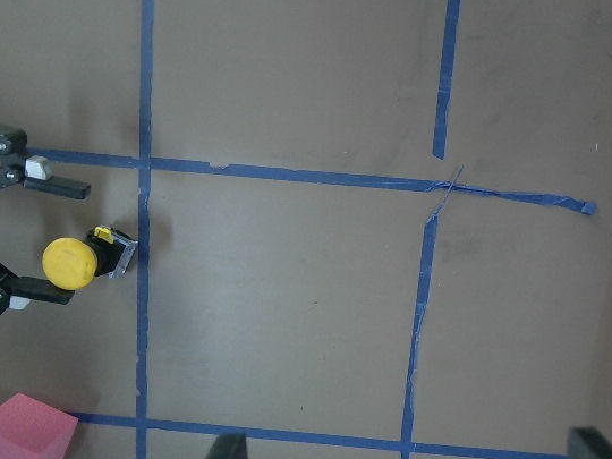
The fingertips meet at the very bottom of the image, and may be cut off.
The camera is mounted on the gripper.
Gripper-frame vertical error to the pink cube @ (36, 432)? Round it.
Move 12 cm down.
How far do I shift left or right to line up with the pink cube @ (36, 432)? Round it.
Best guess: 29 cm to the left.
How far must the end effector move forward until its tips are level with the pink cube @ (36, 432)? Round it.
Something like 27 cm.
